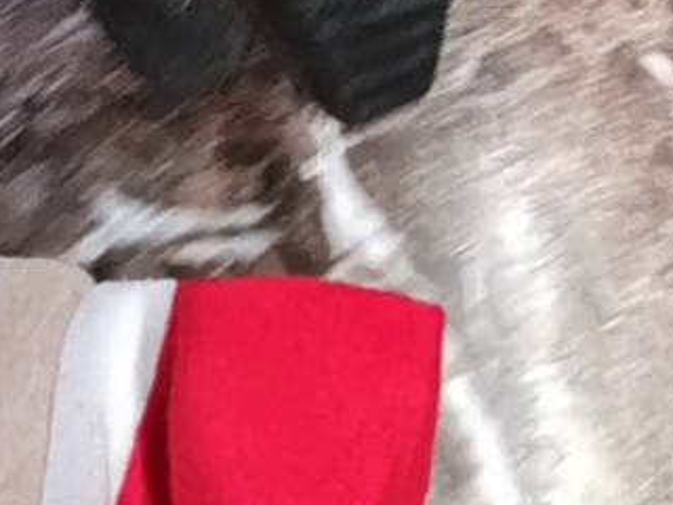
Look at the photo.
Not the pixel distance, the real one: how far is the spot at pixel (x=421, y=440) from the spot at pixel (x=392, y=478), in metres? about 0.008 m
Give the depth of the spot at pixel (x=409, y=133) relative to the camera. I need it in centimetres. about 12.9 cm
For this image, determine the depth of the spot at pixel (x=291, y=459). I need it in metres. about 0.078 m
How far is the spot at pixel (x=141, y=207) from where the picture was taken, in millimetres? about 123 mm
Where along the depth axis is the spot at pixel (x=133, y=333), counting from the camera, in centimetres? about 10.6 cm
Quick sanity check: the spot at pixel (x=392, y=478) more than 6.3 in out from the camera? no
